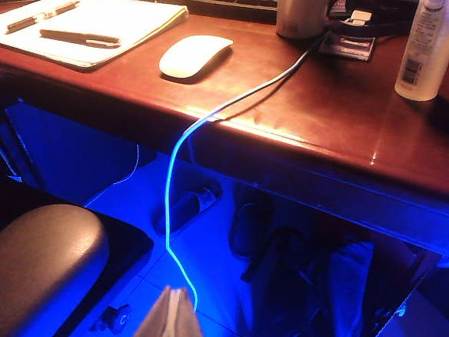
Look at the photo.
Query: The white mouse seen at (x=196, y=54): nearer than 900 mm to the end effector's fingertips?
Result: Yes.
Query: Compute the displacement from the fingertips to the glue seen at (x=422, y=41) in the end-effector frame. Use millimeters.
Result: right by 192, up by 17, forward by 251
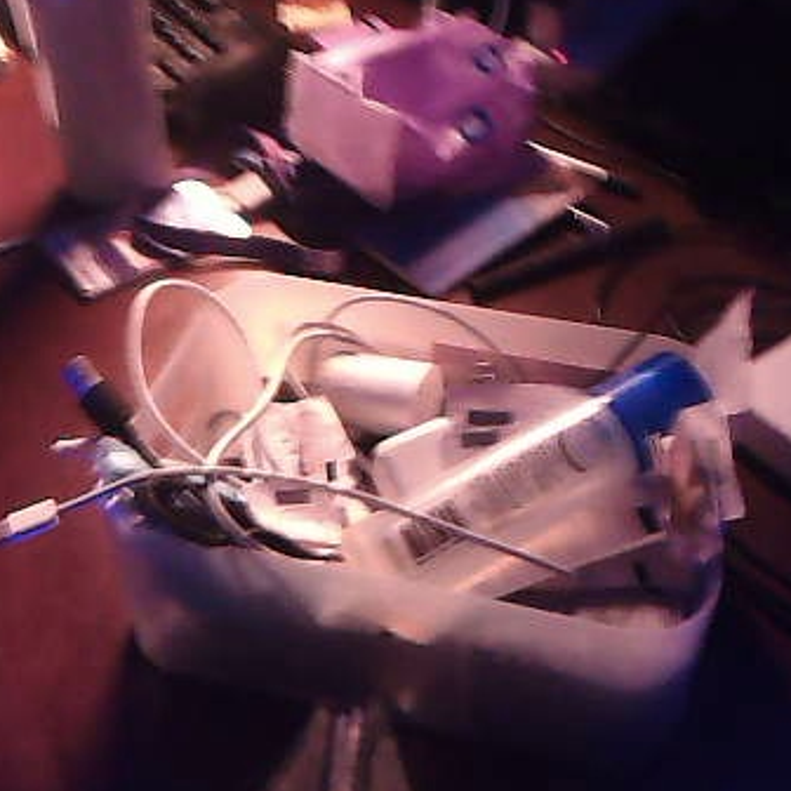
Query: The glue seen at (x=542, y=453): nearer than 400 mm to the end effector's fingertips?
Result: Yes.
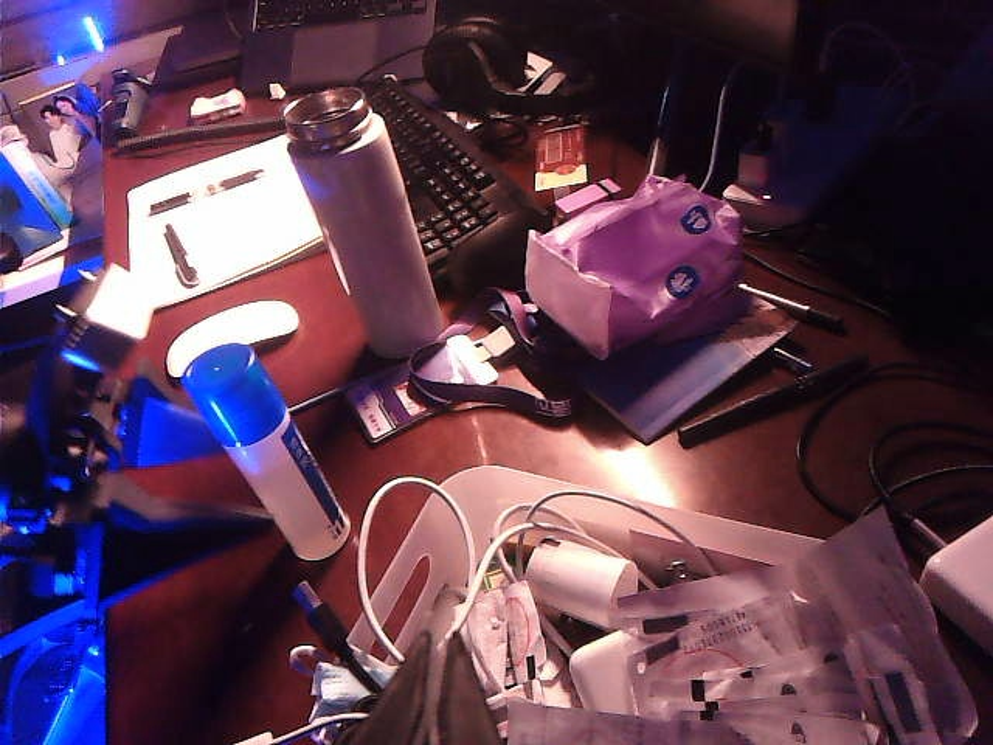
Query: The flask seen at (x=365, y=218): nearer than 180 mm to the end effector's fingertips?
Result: No.
